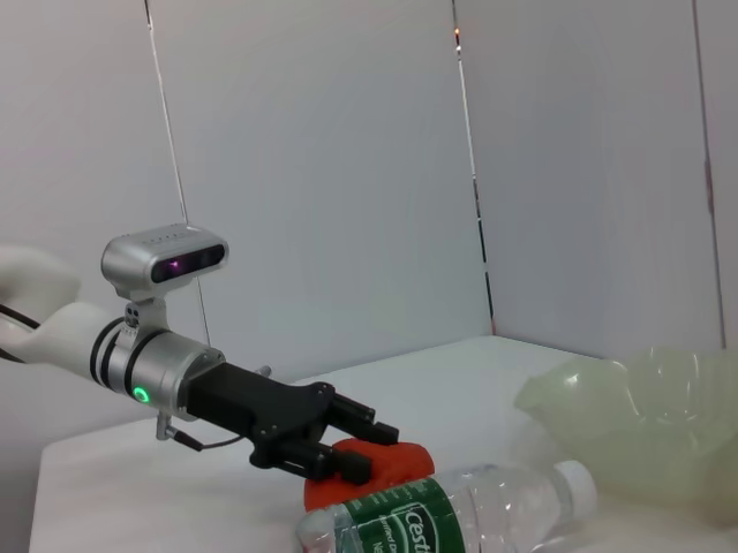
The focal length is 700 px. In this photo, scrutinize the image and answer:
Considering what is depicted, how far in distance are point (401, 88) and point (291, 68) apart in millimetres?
154

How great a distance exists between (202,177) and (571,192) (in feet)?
1.475

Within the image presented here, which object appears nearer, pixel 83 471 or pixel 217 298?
pixel 83 471

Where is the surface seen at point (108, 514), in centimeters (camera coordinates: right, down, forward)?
(-21.9, 19.3, 57.7)

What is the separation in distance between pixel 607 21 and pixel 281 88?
15.71 inches

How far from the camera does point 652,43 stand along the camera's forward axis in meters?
0.666

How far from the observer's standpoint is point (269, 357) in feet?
3.066

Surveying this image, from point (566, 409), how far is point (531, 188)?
384 mm

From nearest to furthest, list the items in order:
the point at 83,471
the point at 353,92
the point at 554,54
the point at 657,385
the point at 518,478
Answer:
the point at 518,478, the point at 657,385, the point at 83,471, the point at 554,54, the point at 353,92

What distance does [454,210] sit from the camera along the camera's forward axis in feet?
3.287

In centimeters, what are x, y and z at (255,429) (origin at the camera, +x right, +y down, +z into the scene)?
(-7.9, 9.8, 45.4)

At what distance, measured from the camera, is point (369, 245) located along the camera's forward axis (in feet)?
3.164

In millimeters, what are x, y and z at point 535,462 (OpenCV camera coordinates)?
(126, 146, 556)

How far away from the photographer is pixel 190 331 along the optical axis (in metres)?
0.896

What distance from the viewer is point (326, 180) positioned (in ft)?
3.059

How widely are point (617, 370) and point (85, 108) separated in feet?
2.126

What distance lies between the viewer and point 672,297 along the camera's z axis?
70.4 cm

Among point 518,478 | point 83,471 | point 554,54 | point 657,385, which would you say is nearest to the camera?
point 518,478

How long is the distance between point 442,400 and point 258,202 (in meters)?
0.353

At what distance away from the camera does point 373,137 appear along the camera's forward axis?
948 mm

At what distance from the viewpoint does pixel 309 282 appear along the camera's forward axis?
94.1 cm

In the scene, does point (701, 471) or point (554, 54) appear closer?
point (701, 471)

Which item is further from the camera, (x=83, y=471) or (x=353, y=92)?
(x=353, y=92)
